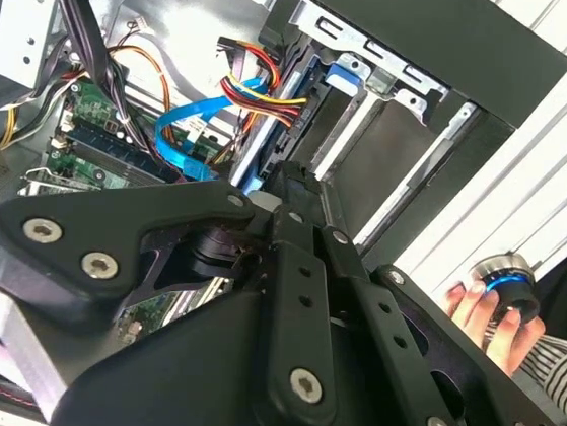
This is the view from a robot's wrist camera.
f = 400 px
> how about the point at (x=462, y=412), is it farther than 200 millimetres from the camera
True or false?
False
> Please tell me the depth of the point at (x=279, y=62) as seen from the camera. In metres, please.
0.291 metres
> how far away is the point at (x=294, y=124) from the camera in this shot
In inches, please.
8.1 inches
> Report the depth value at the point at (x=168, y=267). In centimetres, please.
10.4 centimetres
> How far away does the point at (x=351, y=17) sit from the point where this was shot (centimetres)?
17.2 centimetres
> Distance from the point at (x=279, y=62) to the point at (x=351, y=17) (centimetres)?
12.6 centimetres
